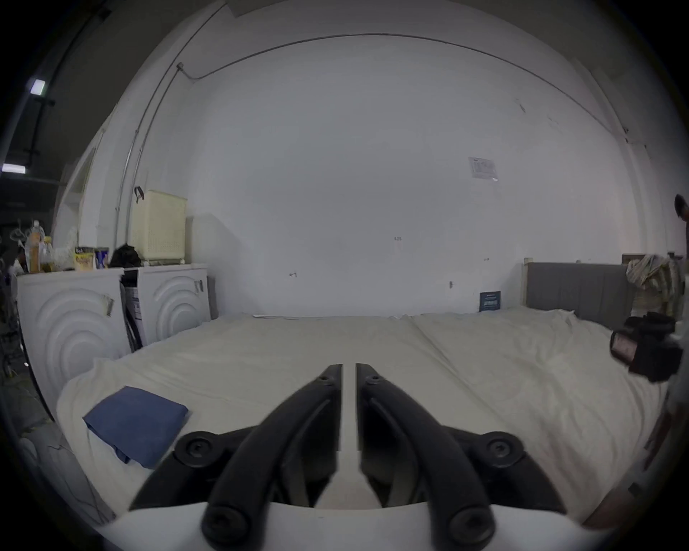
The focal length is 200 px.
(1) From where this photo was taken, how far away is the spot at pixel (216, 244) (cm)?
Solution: 130.0 cm
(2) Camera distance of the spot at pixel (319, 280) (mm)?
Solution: 1235 mm
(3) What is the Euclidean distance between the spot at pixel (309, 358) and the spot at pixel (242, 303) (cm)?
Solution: 91.1 cm
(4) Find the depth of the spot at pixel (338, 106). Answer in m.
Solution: 1.154 m
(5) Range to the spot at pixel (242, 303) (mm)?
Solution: 1302 mm
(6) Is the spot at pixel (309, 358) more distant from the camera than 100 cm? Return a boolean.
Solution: false
